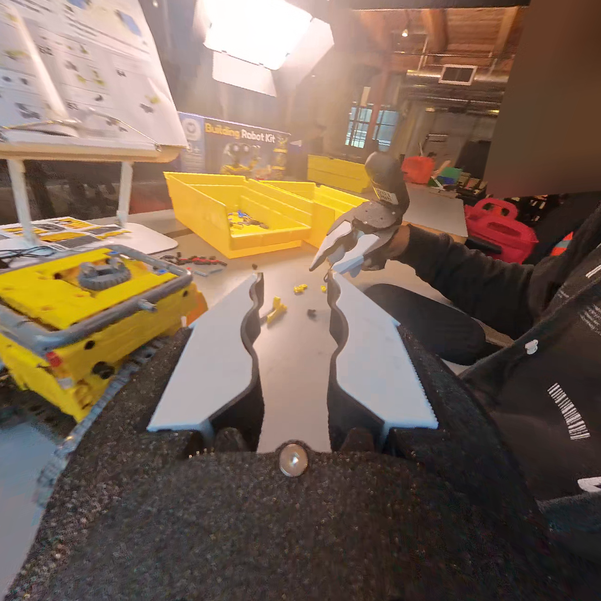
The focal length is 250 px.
Tell me whether the point at column 565, row 242 is closer to the camera than the point at column 197, row 195. Yes or no?
no
Please report the distance between the lens and the point at column 53, row 349. (in millimeters)
120
Estimate depth: the point at column 564, row 464. (in millimeters)
160
At what distance from the camera does the point at column 93, row 199 appear in millimeters?
1963
Can you measure the point at column 197, row 195 to the point at column 565, row 242 in millimeters?
1144
Estimate the distance that separates the point at column 42, row 451 and the point at column 53, row 349. (in millimeters)
116
distance from camera to the point at column 455, row 264 in millimeters?
419
Say the depth of the point at column 42, row 451. (in millimeters)
176
